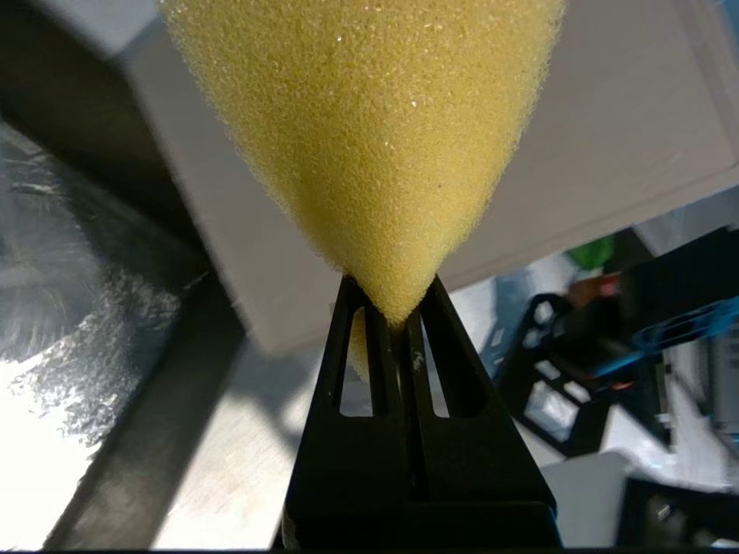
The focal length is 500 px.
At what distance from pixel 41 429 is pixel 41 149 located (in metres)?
0.316

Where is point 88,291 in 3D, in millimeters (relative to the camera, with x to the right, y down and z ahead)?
(-334, 17, 577)

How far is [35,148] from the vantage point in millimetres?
560

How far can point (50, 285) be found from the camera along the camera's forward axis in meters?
0.550

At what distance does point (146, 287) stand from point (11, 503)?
0.268m

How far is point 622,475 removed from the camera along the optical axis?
31.0 centimetres

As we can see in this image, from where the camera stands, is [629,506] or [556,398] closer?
[629,506]

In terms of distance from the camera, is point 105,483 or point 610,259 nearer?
point 105,483

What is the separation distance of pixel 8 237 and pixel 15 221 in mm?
20

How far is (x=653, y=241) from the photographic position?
1044 mm

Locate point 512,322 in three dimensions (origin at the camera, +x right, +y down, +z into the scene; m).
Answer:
(0.204, 0.066, 0.724)

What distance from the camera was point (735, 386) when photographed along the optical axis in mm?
1117

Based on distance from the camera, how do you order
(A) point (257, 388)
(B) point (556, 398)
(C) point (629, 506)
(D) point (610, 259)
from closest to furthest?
(C) point (629, 506)
(A) point (257, 388)
(B) point (556, 398)
(D) point (610, 259)

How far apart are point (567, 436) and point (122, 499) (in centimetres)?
48.8

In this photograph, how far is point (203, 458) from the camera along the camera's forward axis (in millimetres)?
398

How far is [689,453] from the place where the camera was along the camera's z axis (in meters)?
1.011

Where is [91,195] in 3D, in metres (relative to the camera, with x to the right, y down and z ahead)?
(-0.336, -0.098, 0.589)

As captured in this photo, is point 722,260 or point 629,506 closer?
point 629,506

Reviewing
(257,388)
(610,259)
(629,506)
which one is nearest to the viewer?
(629,506)

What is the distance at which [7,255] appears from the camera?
529 millimetres

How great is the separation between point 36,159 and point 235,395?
0.384 meters

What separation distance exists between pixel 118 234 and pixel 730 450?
4.266 feet

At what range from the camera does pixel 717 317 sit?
0.495 m
